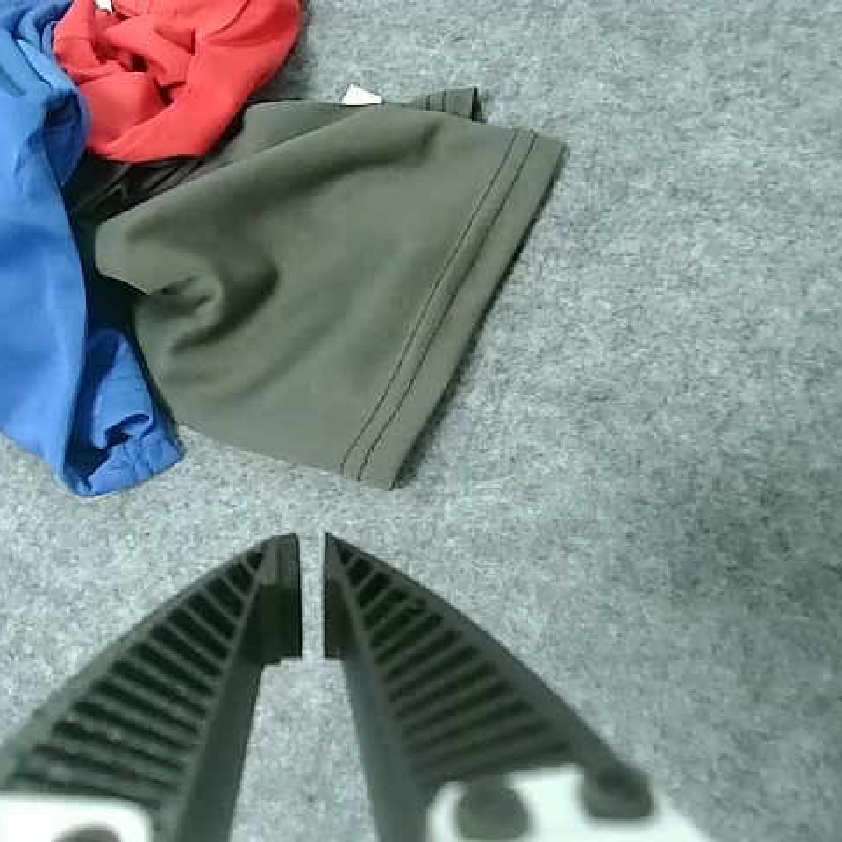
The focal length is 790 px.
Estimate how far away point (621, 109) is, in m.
0.289
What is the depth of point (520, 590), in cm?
25.7
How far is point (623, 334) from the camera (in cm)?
26.9
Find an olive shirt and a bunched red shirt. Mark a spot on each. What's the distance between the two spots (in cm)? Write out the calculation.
Olive shirt: pixel (313, 297), depth ≈ 29.4 cm
Bunched red shirt: pixel (179, 64), depth ≈ 30.6 cm
Offset across the image ≈ 10.5 cm
Depth offset = 30.6 - 29.4 = 1.2 cm
Straight-line distance = sqrt(offset across the image^2 + depth offset^2) = sqrt(10.5^2 + 1.2^2) = 10.6 cm
